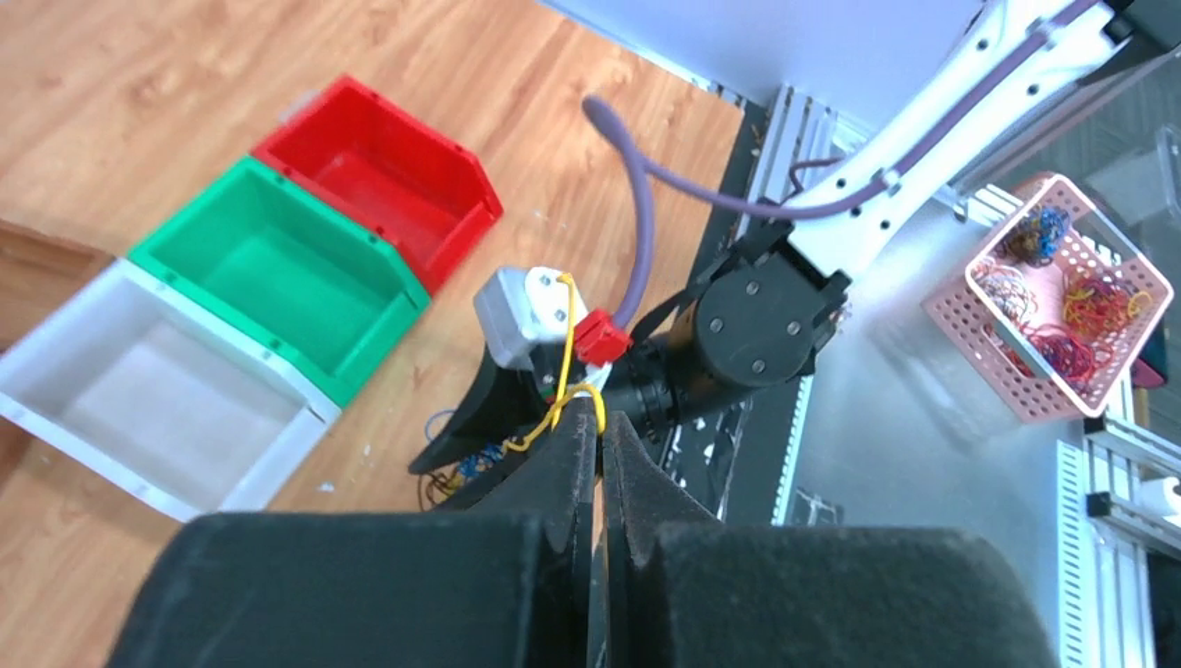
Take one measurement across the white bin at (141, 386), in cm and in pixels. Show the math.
Physical size ≈ 12.2 cm
Edge pixels: (110, 480), (213, 317)
Size in pixels = √((213 − 110)² + (480 − 317)²) = 193 px
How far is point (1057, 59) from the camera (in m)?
0.29
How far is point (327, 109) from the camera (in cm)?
52.8
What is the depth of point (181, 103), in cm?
56.5
